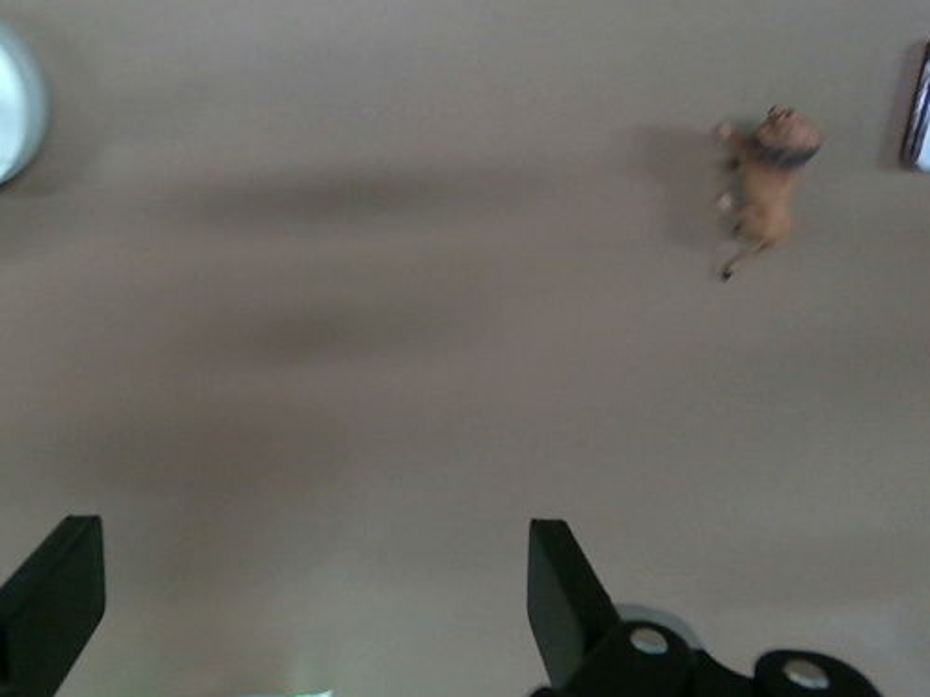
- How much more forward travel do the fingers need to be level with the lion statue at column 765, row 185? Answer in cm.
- 29.6 cm
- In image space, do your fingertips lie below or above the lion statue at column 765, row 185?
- below
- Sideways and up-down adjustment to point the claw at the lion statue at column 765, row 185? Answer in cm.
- 26.2 cm to the right, 8.5 cm up
